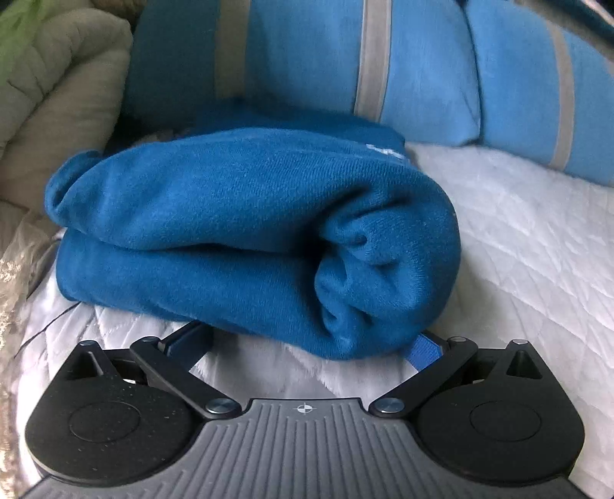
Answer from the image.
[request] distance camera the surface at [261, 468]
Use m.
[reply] about 0.042 m
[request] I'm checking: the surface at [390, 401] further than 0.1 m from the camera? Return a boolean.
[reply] false
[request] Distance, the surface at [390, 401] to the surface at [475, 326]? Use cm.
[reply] about 8.8 cm
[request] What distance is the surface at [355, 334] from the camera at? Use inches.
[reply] about 3.9 in
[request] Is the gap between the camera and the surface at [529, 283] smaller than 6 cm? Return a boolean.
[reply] false
